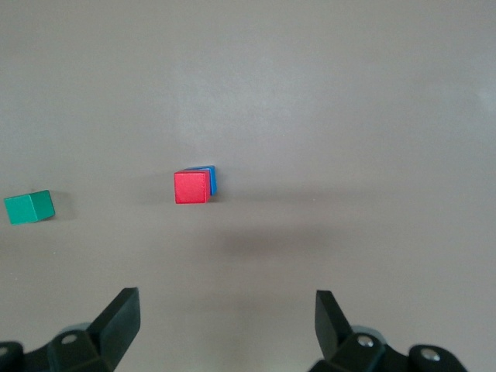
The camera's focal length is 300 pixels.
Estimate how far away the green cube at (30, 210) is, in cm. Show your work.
Real span: about 5.2 cm
Edges: (27, 193), (32, 222)
Apparent span = sqrt((32 - 27)^2 + (222 - 193)^2) = 29 px
Depth = focal length * real span / apparent span = 300 * 5.2 / 29 = 53.8 cm
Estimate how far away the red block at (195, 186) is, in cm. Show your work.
Real span: about 5.4 cm
Edges: (174, 188), (209, 186)
Apparent span = sqrt((209 - 174)^2 + (188 - 186)^2) = 35 px
Depth = focal length * real span / apparent span = 300 * 5.4 / 35 = 46.3 cm
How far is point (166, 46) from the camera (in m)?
0.53
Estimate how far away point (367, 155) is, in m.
0.55
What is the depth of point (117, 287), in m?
0.60
